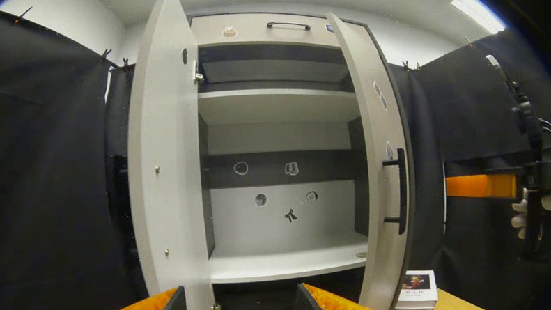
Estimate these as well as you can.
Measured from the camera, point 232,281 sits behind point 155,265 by 212 millimeters.
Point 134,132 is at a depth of 171 millimeters.
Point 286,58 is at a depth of 582 millimeters.
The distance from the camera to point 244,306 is 489 millimeters.
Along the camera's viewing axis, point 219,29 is 483 millimeters out.
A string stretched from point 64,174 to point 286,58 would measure 901 millimeters.
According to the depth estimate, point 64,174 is 557 millimeters from the camera.
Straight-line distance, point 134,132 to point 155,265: 140 millimeters.
